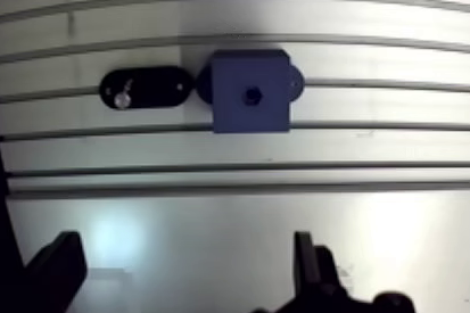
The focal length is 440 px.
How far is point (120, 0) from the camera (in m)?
0.431
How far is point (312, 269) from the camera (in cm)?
13.7
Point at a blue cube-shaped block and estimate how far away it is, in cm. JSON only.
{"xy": [250, 72], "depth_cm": 40.1}
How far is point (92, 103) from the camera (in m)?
0.471
